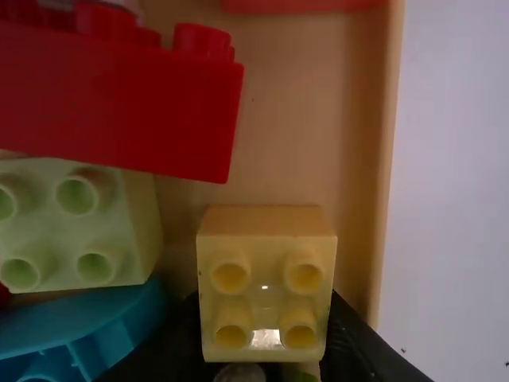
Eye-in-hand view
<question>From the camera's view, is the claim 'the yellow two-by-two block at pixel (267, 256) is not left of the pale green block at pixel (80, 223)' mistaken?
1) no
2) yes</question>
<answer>1) no</answer>
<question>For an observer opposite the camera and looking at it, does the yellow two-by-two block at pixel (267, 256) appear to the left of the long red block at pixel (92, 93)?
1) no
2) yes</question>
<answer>2) yes</answer>
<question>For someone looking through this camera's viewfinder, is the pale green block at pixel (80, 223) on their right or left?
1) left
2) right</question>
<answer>1) left</answer>
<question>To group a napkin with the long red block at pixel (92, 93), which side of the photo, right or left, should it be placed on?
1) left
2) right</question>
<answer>1) left</answer>
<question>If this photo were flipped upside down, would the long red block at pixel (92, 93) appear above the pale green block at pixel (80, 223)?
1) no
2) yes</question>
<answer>1) no</answer>
